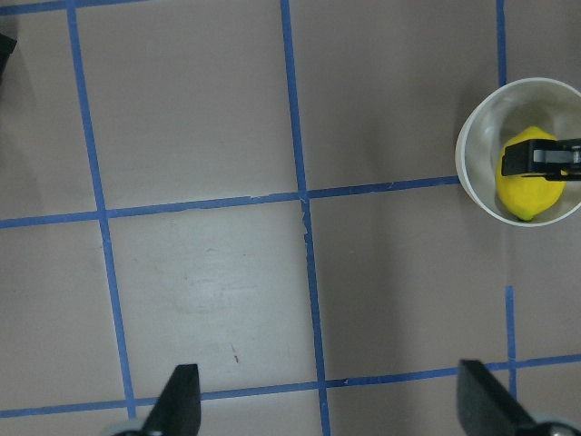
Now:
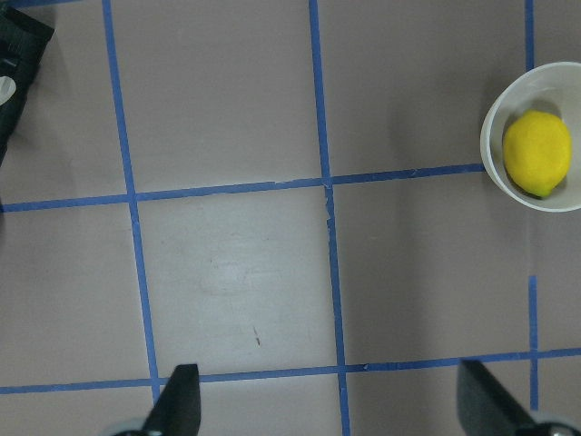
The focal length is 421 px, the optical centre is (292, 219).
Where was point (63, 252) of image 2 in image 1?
[30, 272]
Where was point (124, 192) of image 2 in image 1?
[94, 208]
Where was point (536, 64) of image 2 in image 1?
[508, 80]
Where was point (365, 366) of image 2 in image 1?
[345, 381]
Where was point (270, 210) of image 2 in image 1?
[246, 225]
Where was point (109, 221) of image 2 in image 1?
[79, 239]
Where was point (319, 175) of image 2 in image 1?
[295, 189]
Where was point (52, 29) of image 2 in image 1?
[14, 41]
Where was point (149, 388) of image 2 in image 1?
[124, 409]
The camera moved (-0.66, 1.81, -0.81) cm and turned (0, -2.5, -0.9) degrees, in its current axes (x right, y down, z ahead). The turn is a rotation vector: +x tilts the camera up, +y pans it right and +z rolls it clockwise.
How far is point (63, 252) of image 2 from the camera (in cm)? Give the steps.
Same point in image 1: (30, 272)
Lens distortion: small
With the camera's turn undone = (30, 272) rotated by (0, 2.5, 0.9) degrees = (54, 267)
Parallax in y = 267 - 252 = 15 px
Pixels from centre = 267 - 219 = 48 px
Depth = (focal length * move down - pixels from centre * move ahead) / parallax = (421 * 1.81 - 48 * (-0.81)) / 15 = (762.01 - (-38.88)) / 15 = 800.89 / 15 = 53.4 cm
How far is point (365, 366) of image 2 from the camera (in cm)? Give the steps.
Same point in image 1: (345, 381)
Lens distortion: small
With the camera's turn undone = (345, 381) rotated by (0, 2.5, 0.9) degrees = (361, 383)
Parallax in y = 383 - 366 = 17 px
Pixels from centre = 383 - 219 = 164 px
Depth = (focal length * move down - pixels from centre * move ahead) / parallax = (421 * 1.81 - 164 * (-0.81)) / 17 = (762.01 - (-132.84)) / 17 = 894.85 / 17 = 52.6 cm
